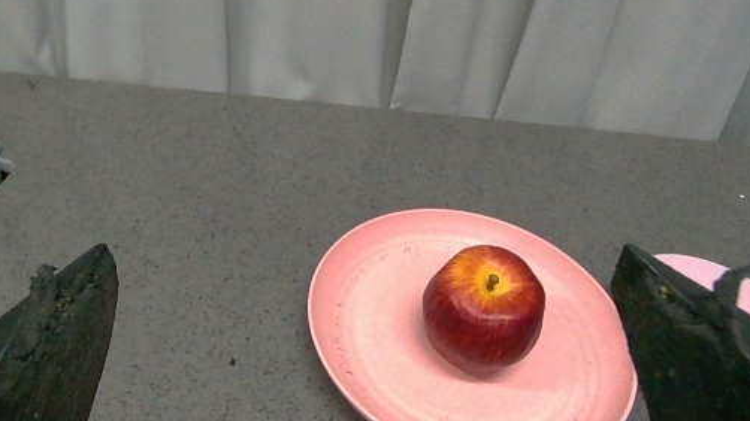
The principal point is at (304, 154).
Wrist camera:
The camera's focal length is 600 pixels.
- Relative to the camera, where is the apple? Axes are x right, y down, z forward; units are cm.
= [11.3, 9.3, 37.8]
